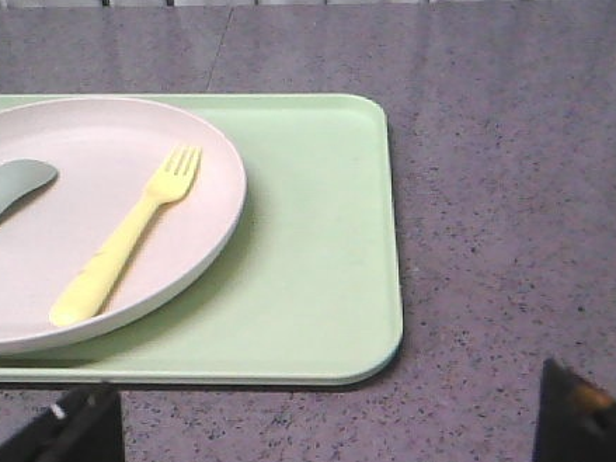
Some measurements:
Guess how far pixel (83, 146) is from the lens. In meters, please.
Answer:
0.475 m
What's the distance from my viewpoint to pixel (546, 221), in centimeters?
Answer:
41.2 cm
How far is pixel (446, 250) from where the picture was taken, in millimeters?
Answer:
394 mm
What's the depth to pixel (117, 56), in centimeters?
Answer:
60.3 cm
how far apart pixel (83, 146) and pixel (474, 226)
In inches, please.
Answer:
10.5 in
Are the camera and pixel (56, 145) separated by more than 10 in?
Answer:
yep
